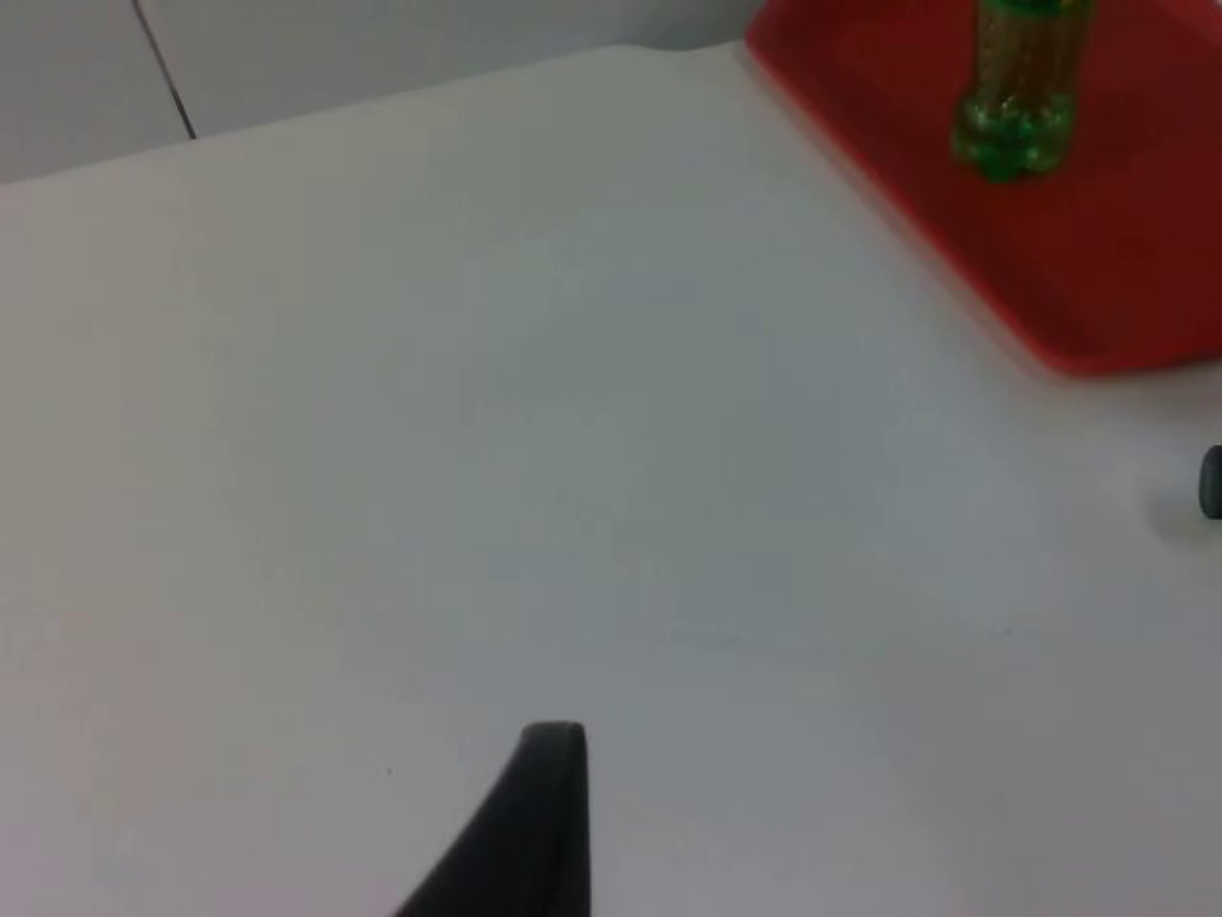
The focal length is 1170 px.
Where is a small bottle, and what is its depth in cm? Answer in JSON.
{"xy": [1016, 106], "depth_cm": 59.6}
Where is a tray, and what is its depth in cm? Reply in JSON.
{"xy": [1096, 258], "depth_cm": 57.9}
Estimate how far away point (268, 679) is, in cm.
46.7
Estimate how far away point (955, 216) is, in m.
0.61
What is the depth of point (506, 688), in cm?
45.5
